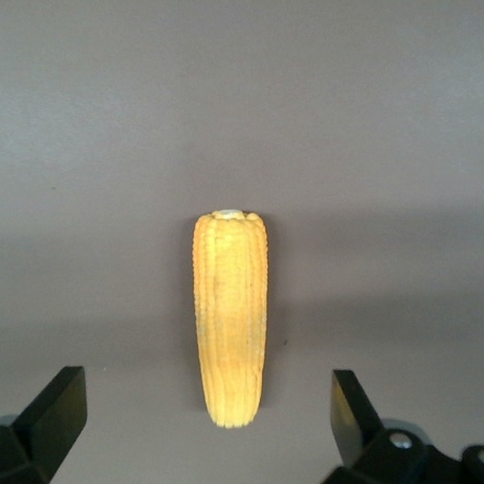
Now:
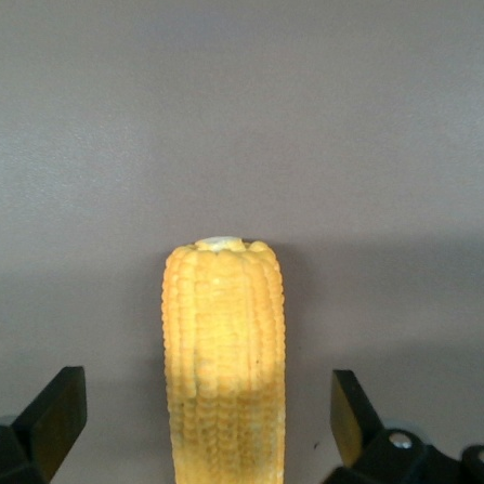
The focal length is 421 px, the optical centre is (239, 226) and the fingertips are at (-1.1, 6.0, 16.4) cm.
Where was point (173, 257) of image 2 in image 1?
[200, 222]
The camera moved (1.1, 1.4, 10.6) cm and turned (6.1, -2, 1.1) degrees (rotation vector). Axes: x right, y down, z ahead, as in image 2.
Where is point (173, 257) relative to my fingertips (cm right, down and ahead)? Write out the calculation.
In image 1: (200, 222)
Lens distortion: small
Corrected for the turn = (200, 222) rotated by (-6.1, 2, -1.1) degrees = (215, 268)
Parallax in x = 215 - 173 = 42 px
Pixels from centre = 215 - 239 = -24 px
Depth = (focal length · move right - pixels from centre · move ahead) / parallax = (421 · 1.1 - (-24) · 10.6) / 42 = (463.1 - (-254.4)) / 42 = 717.5 / 42 = 17.1 cm
Right of the camera = (x - centre x) · depth / focal length = (173 - 239) · 17.1 / 421 = -2.7 cm
Down from the camera = (y - centre y) · depth / focal length = (257 - 226) · 17.1 / 421 = 1.3 cm
From the fingertips = (right, down, depth) - fingertips = (-2.7, 1.3, 17.1) - (-1.1, 6.0, 16.4) = (-1.6, -4.7, 0.7) cm
Between the fingers? no
